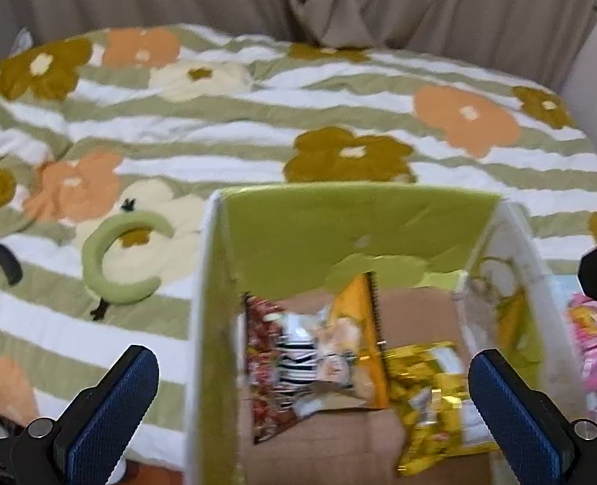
Range to the spot at (146, 17)? About 40.3 inches
Between the spot at (415, 70) and the spot at (354, 223), what's closest to the camera? The spot at (354, 223)
I want to know how far the spot at (240, 401) is from the camera. About 11.2 inches
What's the range from the camera to the spot at (471, 93)? About 34.9 inches
Can you tell me whether the spot at (248, 440) or the spot at (149, 128) is closer to the camera? The spot at (248, 440)
